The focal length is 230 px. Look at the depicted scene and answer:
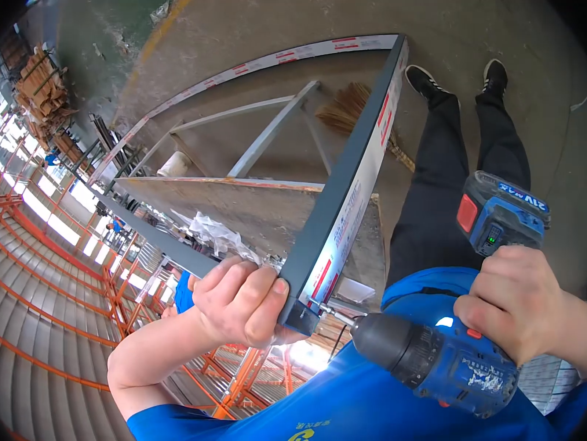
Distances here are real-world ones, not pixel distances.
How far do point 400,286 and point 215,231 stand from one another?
0.952m

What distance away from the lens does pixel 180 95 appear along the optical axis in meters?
1.521

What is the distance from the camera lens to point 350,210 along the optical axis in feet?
0.781

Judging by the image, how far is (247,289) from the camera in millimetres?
159

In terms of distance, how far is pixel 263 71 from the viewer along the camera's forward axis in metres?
1.103

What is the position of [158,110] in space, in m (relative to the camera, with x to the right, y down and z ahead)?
(-1.425, -1.197, 1.879)

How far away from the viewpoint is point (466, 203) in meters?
0.187

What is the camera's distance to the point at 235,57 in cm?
105.7

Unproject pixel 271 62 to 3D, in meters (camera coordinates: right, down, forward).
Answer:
(-0.109, -0.839, 0.973)

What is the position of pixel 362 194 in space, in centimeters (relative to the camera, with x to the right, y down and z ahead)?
(8.4, -3.2, 26.4)

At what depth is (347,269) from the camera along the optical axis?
809 mm

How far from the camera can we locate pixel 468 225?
7.54 inches

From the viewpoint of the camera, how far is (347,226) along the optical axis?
236mm

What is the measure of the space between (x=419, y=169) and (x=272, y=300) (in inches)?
24.46
